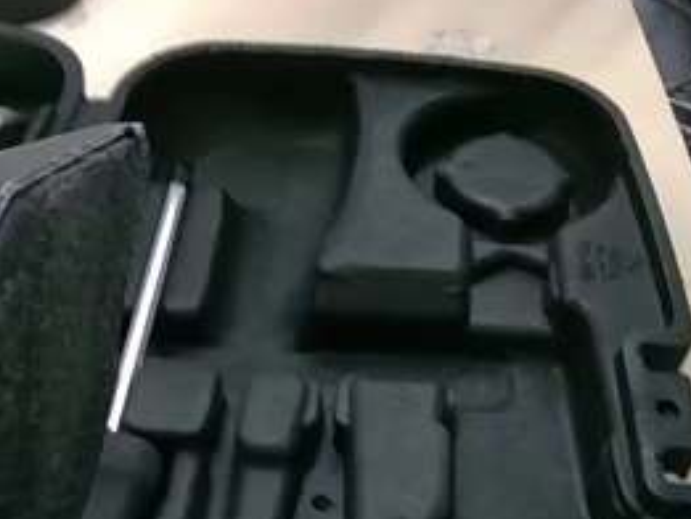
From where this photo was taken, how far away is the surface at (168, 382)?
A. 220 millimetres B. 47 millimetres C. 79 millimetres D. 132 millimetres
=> A
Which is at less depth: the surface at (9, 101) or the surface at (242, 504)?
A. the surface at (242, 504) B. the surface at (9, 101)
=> A
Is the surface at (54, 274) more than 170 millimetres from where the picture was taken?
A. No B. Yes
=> A
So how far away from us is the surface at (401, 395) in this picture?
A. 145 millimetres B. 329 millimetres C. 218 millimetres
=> C
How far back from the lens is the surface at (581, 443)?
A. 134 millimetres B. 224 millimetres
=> B
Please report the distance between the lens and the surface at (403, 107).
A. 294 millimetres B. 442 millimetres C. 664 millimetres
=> A
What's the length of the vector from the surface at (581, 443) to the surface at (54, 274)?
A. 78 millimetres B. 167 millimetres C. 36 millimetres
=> B
